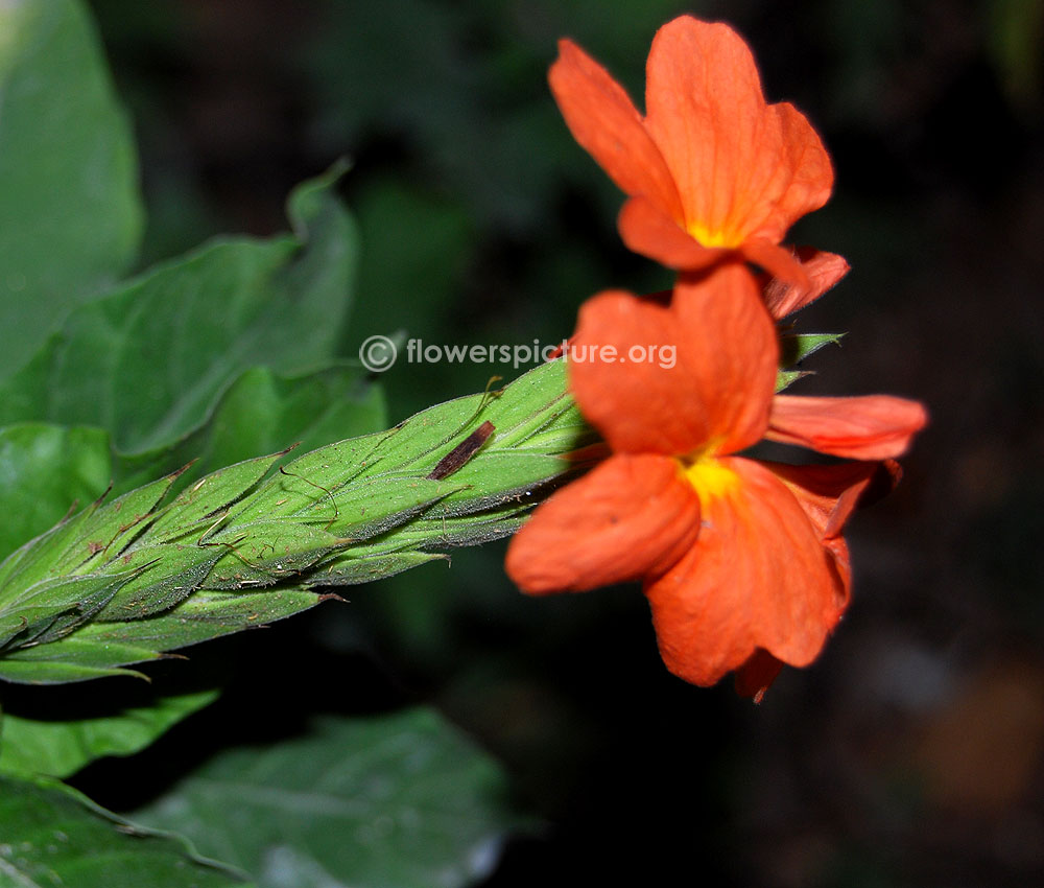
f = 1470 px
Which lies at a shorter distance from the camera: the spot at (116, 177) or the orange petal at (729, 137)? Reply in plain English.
Weighing the spot at (116, 177) against the orange petal at (729, 137) for camera distance, the nearer is the orange petal at (729, 137).
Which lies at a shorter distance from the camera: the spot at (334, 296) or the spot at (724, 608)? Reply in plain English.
Weighing the spot at (334, 296) against the spot at (724, 608) for camera distance, the nearer is the spot at (724, 608).
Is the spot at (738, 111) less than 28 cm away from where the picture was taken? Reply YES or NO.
YES
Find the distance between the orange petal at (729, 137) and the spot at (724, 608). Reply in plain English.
The distance of the orange petal at (729, 137) from the spot at (724, 608) is about 3.8 cm.
